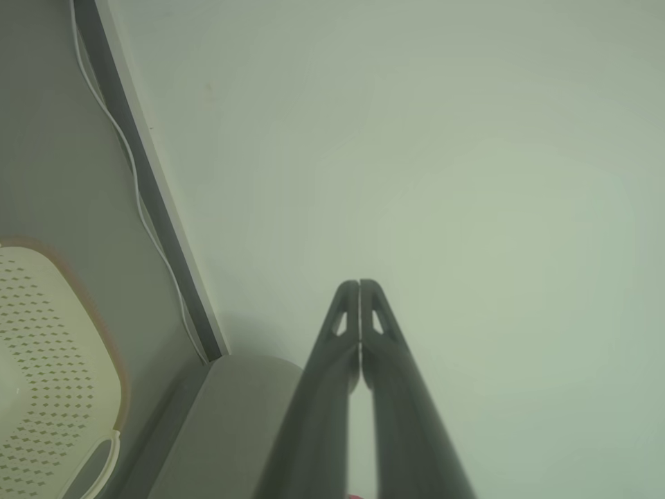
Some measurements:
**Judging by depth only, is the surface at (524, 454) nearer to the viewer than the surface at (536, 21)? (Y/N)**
N

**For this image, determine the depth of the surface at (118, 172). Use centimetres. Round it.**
74

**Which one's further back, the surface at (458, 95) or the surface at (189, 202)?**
surface at (189, 202)

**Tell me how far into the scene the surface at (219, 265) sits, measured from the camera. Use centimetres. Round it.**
89

